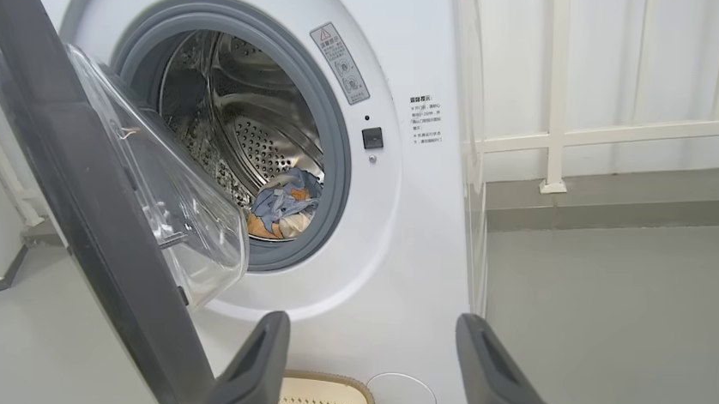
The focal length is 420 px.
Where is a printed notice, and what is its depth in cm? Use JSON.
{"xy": [426, 122], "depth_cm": 40.5}
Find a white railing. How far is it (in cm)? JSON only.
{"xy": [595, 137], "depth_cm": 110.9}
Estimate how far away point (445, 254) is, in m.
0.467
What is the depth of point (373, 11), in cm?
37.2
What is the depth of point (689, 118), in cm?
104.9
